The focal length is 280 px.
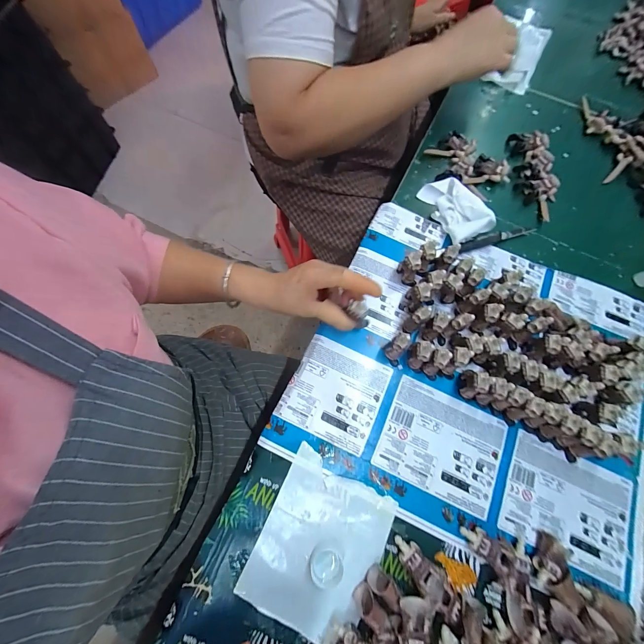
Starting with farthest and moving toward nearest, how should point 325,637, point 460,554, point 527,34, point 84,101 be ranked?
point 84,101 > point 527,34 > point 460,554 > point 325,637

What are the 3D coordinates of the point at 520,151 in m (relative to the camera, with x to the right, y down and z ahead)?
(0.325, -0.279, 0.457)

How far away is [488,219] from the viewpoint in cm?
38.3

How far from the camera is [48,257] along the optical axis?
0.570 feet

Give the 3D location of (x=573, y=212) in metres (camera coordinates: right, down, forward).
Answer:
(0.386, -0.168, 0.428)

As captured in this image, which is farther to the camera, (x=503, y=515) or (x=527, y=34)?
(x=527, y=34)

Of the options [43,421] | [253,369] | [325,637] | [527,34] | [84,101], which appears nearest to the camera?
[43,421]

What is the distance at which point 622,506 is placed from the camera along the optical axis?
310 mm

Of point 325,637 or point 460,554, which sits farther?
point 460,554

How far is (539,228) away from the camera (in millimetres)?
415

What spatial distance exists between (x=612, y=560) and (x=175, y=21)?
2.52m

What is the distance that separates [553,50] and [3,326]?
95.8cm

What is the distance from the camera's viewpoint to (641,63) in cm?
51.0

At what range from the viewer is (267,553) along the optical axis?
28.1cm

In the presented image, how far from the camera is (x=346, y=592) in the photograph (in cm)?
27.0

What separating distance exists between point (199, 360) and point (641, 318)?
2.041 feet

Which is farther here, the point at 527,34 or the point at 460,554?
the point at 527,34

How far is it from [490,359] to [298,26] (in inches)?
18.03

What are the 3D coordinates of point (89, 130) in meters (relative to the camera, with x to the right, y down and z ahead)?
(-0.959, -0.788, 1.151)

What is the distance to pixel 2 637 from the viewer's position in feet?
0.48

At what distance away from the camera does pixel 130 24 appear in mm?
1209

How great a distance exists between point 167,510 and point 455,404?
315 millimetres
